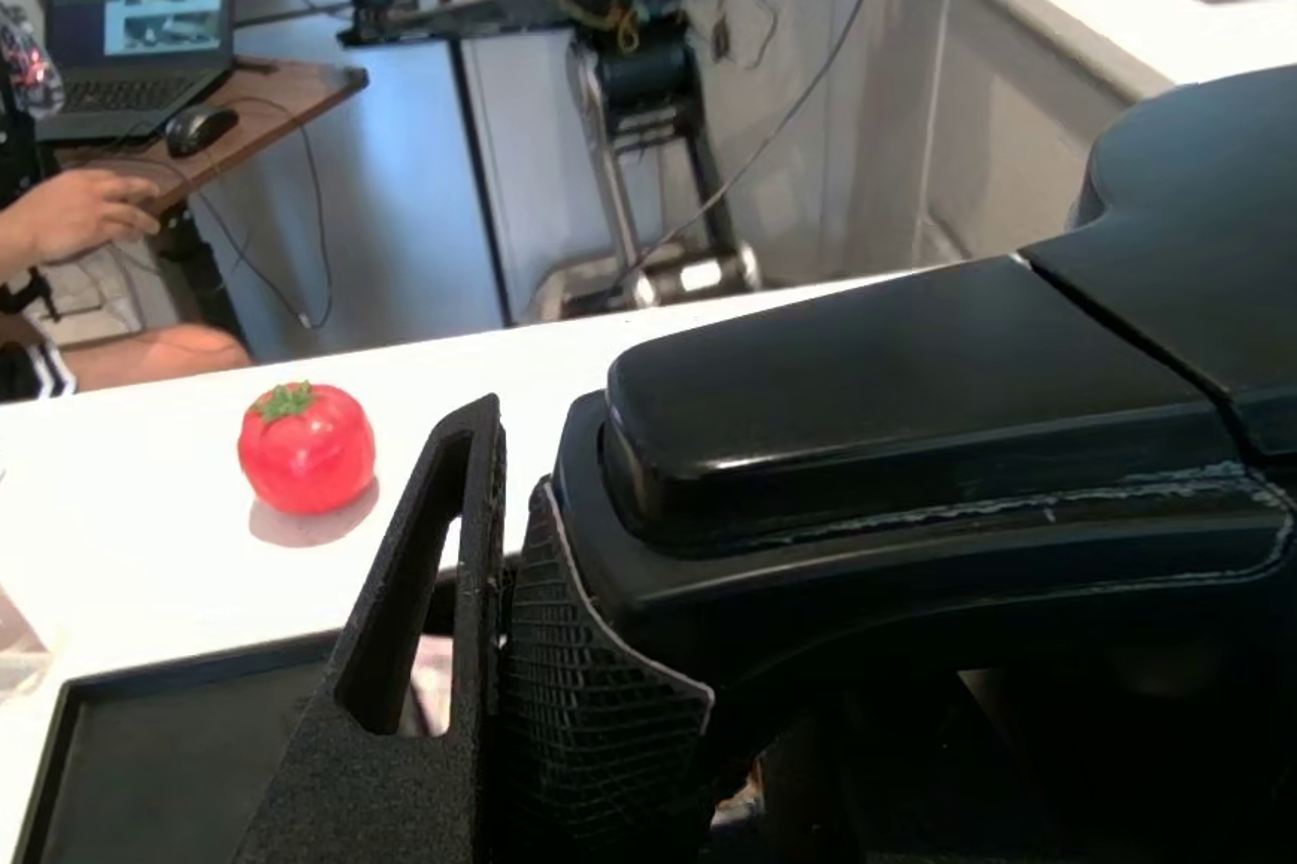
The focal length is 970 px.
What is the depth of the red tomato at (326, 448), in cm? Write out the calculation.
Physical size ~ 7.4 cm
Endpoints: (238, 448), (375, 448)
Size in pixels = 375 - 238 = 137 px
Depth = focal length * physical size / size in pixels = 970 * 7.4 / 137 = 52.4 cm
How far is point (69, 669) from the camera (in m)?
0.502
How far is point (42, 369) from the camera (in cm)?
109.8
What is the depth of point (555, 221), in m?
2.057
